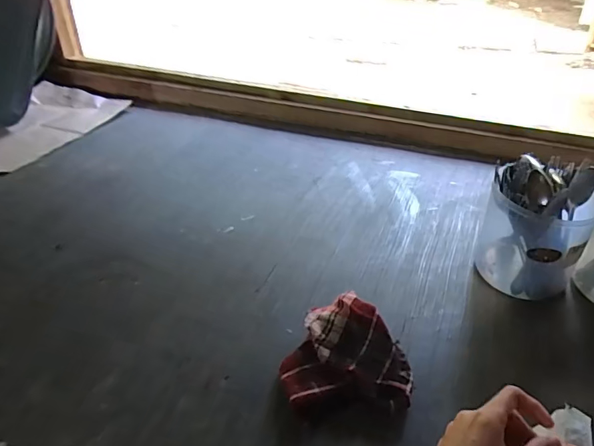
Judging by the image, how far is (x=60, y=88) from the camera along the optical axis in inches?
45.99

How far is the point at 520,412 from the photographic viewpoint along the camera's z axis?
0.352 meters

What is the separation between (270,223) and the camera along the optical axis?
0.753m

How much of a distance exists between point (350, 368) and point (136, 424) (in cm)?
21.6

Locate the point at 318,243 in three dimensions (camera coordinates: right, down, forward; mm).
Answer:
(36, 32, 707)

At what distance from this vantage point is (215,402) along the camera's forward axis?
492mm

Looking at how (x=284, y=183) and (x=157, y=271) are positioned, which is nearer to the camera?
(x=157, y=271)

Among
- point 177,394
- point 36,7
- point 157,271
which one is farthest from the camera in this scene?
point 36,7

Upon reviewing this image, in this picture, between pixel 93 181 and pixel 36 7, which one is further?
pixel 36 7

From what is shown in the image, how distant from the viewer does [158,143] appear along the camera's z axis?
3.339 feet

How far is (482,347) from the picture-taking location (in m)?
0.533

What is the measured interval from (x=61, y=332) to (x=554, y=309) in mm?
616

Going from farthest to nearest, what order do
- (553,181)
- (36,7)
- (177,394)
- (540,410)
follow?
(36,7), (553,181), (177,394), (540,410)

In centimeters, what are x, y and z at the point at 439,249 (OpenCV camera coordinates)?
(22.4, 4.1, 68.8)

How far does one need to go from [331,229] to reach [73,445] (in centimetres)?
43.2

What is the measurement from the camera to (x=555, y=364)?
507 mm

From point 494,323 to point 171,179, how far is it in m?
0.622

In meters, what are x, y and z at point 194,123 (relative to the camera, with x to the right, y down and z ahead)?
(-0.227, -0.228, 1.088)

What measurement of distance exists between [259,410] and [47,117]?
90.3cm

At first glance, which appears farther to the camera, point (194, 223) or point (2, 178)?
point (2, 178)

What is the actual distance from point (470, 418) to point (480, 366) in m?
0.191

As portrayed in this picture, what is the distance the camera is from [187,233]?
2.424 ft

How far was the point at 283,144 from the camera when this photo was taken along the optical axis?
1003mm
